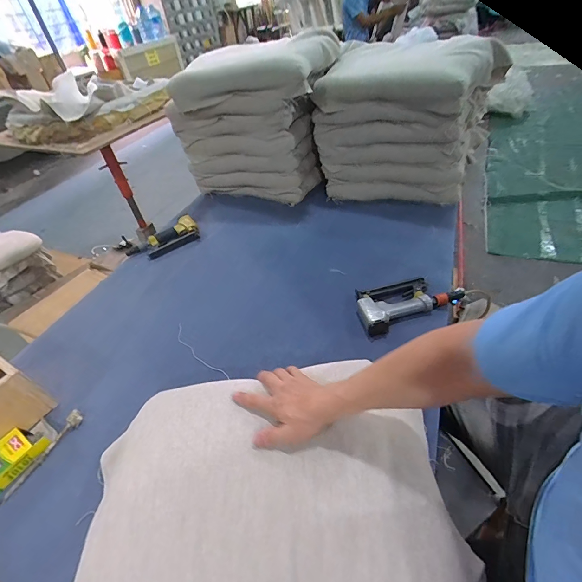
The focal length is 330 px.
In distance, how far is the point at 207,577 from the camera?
434 mm

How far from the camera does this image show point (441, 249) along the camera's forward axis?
0.952m

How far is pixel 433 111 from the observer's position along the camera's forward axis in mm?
908

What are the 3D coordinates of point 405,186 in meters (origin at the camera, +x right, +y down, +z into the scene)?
(0.388, -0.354, 1.122)

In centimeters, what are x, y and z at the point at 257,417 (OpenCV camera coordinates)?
(-5.8, 22.2, 57.7)

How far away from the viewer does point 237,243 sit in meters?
1.094

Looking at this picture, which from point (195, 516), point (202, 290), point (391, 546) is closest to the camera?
point (391, 546)

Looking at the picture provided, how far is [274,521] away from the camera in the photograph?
1.543 ft

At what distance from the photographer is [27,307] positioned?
1746mm

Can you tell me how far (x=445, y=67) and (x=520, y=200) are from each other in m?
1.852

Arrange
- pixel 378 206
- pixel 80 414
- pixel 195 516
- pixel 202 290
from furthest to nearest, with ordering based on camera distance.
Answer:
pixel 378 206
pixel 202 290
pixel 80 414
pixel 195 516

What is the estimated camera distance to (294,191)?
1224mm

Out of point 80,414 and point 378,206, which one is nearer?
point 80,414

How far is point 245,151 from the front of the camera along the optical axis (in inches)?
45.91

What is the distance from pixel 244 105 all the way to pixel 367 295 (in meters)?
0.706

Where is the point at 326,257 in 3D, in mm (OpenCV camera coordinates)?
(107, -102, 997)

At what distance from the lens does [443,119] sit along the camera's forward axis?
36.33 inches

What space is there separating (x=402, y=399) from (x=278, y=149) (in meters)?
0.936

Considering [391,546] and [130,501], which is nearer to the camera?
[391,546]

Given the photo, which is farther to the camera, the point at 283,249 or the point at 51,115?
the point at 51,115

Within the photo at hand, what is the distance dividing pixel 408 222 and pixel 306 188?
0.398m

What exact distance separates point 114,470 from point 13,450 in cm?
23.6

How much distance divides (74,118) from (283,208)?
79.7 centimetres
